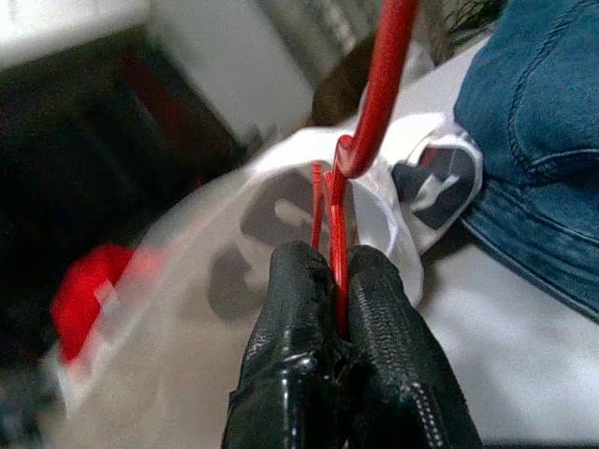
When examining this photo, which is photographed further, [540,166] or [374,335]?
[540,166]

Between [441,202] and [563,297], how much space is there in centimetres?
9.8

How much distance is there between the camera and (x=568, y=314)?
193mm

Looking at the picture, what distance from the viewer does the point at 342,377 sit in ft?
0.198

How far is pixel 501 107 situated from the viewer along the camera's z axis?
24.0 cm

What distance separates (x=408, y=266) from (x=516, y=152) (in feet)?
0.321

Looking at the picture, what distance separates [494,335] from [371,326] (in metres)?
0.179

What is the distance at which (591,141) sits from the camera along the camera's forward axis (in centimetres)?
17.8

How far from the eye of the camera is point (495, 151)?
0.250 m

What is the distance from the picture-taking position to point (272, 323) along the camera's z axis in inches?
2.53

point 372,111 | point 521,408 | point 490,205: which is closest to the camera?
point 372,111

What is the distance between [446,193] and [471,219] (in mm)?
26

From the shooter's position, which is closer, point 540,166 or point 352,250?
point 352,250

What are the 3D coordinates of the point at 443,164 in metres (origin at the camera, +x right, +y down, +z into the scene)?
(0.105, -0.042, 0.276)

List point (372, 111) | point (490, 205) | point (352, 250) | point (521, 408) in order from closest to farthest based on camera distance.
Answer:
point (372, 111) < point (352, 250) < point (521, 408) < point (490, 205)

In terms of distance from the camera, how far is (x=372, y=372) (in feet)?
0.196

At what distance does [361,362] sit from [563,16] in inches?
10.35

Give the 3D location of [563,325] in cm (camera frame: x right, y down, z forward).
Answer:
(13.3, 5.2, 19.0)

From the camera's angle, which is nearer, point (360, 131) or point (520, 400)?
point (360, 131)

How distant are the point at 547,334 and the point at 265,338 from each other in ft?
0.613

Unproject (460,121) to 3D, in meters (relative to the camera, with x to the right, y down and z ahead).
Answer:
(0.127, -0.080, 0.298)

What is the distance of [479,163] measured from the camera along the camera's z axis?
0.854ft

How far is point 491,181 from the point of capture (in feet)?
0.852
